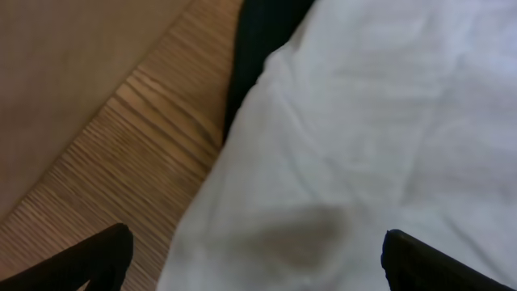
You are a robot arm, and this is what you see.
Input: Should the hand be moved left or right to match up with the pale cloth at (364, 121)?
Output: right
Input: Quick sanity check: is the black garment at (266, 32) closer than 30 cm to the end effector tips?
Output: yes
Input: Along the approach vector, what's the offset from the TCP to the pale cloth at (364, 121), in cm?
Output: about 8.3 cm
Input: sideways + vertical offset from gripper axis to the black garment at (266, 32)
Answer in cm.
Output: 0.6 cm to the right / 6.2 cm up
